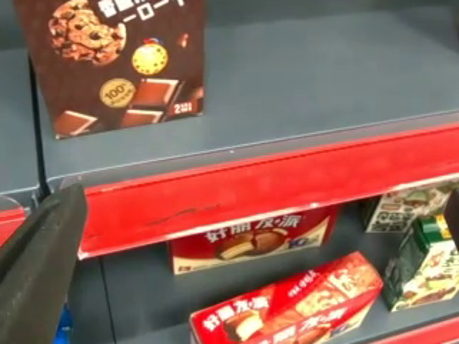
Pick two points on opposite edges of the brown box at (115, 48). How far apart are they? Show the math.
Actual span ~ 9.5 cm
Endpoints: (29, 48), (203, 48)
Apparent span = 203 - 29 = 174 px
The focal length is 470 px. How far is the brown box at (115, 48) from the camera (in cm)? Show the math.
Depth = focal length * actual span / apparent span = 470 * 9.5 / 174 = 25.7 cm
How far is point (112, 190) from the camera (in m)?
0.269
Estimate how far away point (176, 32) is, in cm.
26.0
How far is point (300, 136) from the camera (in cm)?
30.5
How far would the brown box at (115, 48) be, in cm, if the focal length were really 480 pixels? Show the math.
Depth = focal length * actual span / apparent span = 480 * 9.5 / 174 = 26.2 cm
